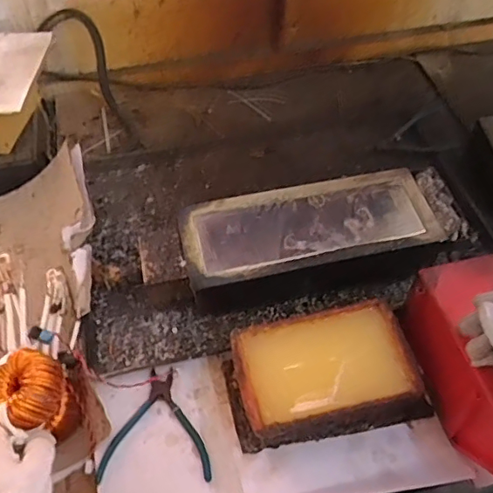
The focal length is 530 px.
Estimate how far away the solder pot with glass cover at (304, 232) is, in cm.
74.9
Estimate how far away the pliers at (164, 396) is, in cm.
63.0
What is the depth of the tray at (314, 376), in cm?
63.7
